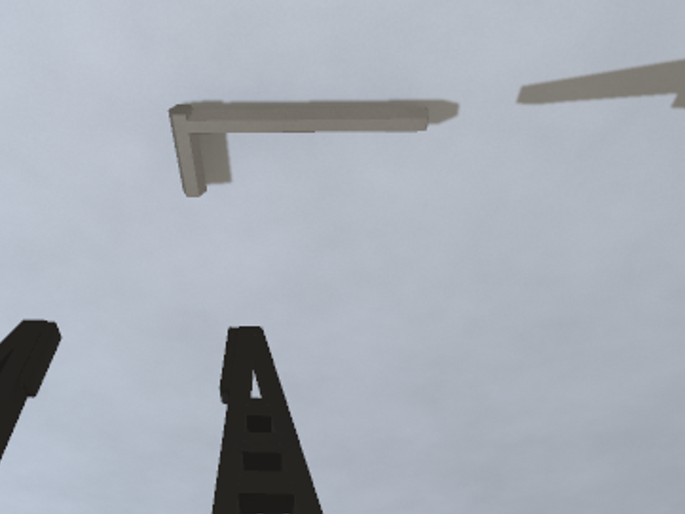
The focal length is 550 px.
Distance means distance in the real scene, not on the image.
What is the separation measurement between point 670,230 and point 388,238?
93 millimetres

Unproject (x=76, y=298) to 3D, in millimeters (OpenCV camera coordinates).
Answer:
(-103, 16, 208)

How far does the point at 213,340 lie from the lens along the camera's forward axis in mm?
226

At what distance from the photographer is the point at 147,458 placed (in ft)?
0.939

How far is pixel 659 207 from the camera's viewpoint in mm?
188

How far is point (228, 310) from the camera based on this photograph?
0.214 m

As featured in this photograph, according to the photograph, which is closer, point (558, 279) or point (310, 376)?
point (558, 279)

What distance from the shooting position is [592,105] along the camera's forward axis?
0.532ft

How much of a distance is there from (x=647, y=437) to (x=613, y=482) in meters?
0.043

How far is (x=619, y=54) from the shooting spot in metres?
0.152

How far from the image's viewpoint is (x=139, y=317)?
0.707 ft

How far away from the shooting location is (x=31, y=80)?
149 mm

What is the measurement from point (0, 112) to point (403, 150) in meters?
0.122

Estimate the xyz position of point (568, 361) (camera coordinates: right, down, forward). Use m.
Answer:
(0.092, 0.042, 0.240)

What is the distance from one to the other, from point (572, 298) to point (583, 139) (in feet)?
0.226

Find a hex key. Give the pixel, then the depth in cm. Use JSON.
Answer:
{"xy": [276, 122], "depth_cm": 15.4}
